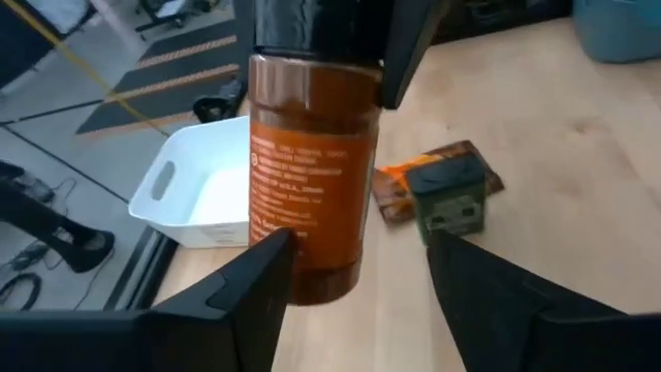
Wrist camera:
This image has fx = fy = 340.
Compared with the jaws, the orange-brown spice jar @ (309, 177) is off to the left.
